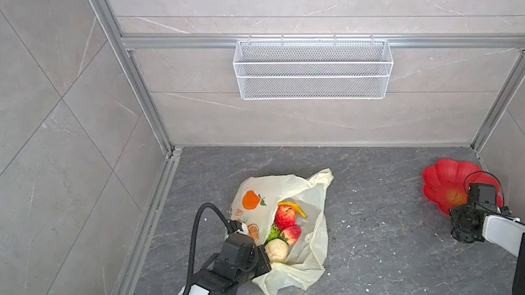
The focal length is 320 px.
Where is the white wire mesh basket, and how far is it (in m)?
(264, 72), 0.900 m
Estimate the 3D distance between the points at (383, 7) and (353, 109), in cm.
35.5
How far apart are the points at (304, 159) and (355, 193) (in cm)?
23.1
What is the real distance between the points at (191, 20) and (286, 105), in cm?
38.7
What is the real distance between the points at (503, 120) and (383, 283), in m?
0.714
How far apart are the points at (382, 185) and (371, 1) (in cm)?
56.4
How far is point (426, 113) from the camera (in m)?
1.155
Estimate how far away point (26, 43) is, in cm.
64.2
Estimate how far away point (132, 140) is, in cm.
102.2
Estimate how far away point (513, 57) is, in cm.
98.9
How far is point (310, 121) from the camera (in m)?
1.190
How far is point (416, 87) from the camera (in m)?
1.071
